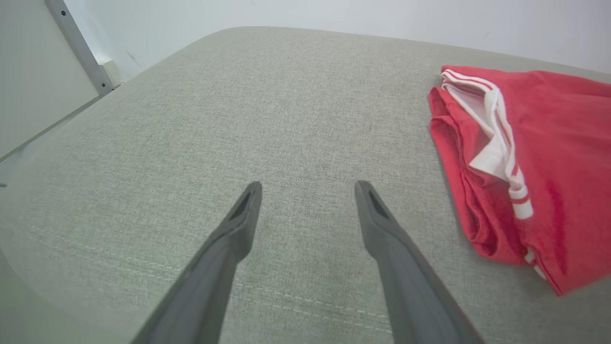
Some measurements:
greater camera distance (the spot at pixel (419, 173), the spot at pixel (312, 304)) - the spot at pixel (419, 173)
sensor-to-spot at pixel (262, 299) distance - 13.6 cm
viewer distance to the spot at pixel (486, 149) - 16.1 cm
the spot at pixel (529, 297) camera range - 13.4 cm
